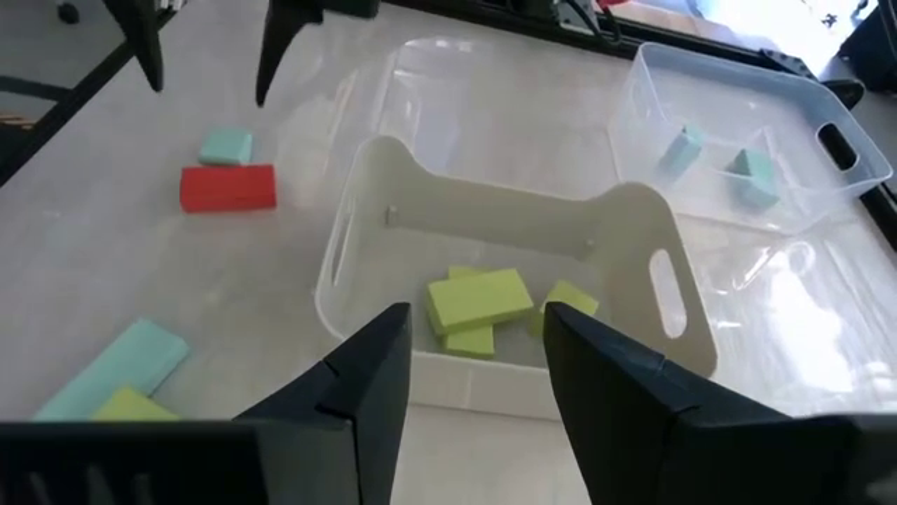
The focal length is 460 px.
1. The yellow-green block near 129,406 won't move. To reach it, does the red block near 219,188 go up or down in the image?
Down.
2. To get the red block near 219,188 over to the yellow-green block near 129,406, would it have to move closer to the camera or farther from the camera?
Closer.
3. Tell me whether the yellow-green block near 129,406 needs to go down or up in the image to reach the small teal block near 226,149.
Up.
